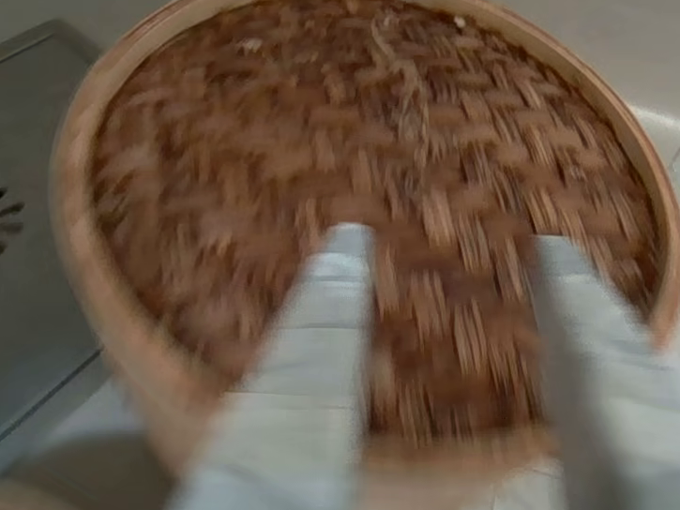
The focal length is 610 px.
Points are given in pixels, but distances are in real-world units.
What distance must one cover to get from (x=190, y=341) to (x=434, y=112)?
0.529 ft

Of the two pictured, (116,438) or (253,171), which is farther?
(116,438)

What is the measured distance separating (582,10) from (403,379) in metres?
0.821

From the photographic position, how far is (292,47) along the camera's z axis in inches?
12.18

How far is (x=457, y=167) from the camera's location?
278mm

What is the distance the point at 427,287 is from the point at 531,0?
75.3 cm

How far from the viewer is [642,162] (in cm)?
28.9

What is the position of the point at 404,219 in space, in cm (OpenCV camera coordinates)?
(2.8, -1.5, 25.7)

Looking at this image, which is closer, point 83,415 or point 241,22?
point 241,22

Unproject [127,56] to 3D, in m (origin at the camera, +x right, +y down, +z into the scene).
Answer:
(-0.095, -0.089, 0.285)

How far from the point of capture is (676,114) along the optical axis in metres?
0.776

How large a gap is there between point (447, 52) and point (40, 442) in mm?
386

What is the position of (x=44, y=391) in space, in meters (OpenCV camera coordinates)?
(-0.218, 0.102, 0.472)

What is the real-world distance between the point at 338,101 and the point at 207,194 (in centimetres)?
8.1

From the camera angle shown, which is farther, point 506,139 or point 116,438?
point 116,438

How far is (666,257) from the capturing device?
260mm

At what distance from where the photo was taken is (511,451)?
20.9 centimetres

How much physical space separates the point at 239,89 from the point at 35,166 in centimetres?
34.8

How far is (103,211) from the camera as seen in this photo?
24.4 centimetres

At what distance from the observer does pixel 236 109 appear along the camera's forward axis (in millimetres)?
280

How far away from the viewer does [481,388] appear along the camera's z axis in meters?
0.223
